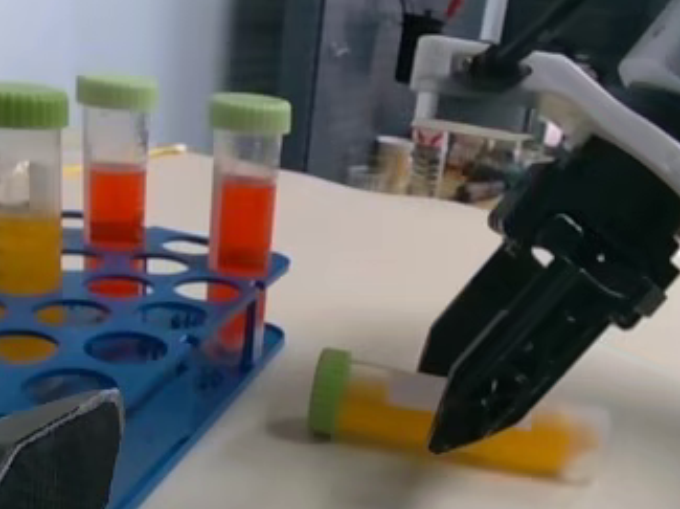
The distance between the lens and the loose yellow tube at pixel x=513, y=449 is 12.2 inches.
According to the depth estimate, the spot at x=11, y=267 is 12.2 inches from the camera.
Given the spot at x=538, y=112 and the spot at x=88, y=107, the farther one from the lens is the spot at x=88, y=107.
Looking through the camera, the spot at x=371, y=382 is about 12.5 inches away.
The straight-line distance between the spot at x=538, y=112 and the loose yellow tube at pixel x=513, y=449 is 4.9 inches.
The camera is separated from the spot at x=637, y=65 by 11.0 inches.
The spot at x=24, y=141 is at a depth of 11.7 inches.
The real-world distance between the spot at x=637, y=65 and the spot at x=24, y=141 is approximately 8.3 inches.
